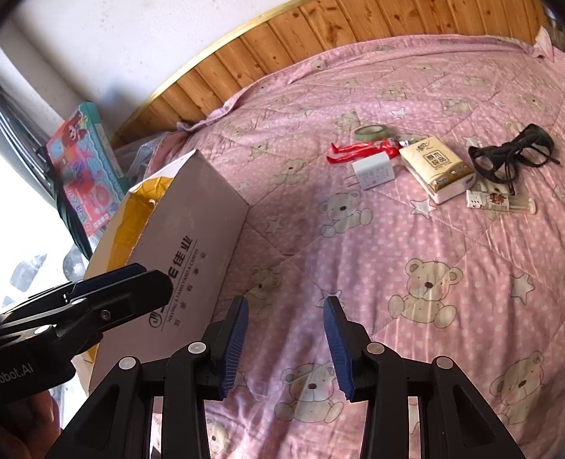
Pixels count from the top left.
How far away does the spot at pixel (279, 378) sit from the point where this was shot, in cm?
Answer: 18.3cm
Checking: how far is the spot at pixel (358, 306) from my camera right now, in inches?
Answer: 7.6in
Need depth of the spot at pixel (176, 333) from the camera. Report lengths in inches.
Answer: 8.7in
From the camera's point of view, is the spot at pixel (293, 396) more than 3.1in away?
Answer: yes
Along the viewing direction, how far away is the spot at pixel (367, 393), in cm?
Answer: 6.2cm
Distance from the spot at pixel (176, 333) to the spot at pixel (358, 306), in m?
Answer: 0.187m
